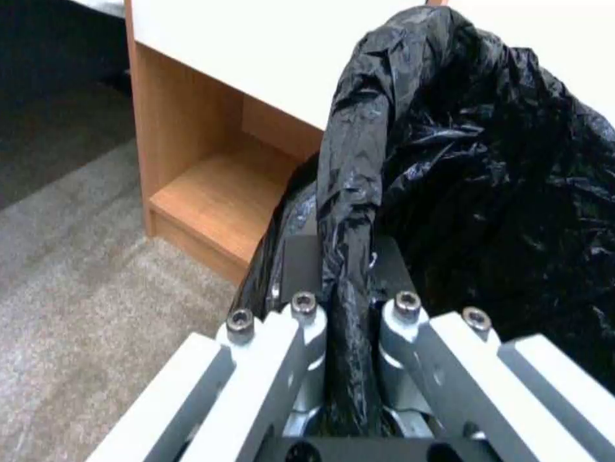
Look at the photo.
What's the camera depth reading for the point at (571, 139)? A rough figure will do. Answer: 177 millimeters.
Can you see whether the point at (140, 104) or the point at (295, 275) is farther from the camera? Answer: The point at (140, 104).
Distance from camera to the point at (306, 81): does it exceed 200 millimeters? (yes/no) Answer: Yes.
